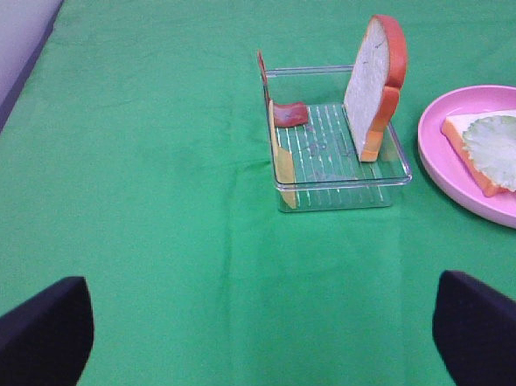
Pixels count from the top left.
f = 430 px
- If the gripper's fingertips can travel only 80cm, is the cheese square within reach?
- Yes.
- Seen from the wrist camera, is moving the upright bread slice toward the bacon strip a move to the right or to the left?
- Left.
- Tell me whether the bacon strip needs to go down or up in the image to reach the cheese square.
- Down.
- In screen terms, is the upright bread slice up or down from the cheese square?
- Up.
